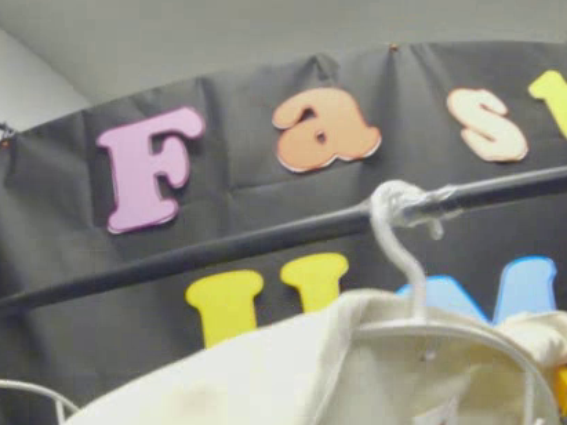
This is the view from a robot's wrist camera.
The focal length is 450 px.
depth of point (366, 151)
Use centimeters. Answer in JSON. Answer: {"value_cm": 98.0}
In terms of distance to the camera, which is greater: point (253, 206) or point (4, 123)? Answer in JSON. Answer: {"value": "point (4, 123)"}
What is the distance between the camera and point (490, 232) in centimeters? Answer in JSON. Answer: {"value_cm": 80.7}
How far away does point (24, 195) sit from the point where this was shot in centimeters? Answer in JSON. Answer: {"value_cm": 105.6}
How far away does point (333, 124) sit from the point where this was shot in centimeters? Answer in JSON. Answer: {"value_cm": 103.8}
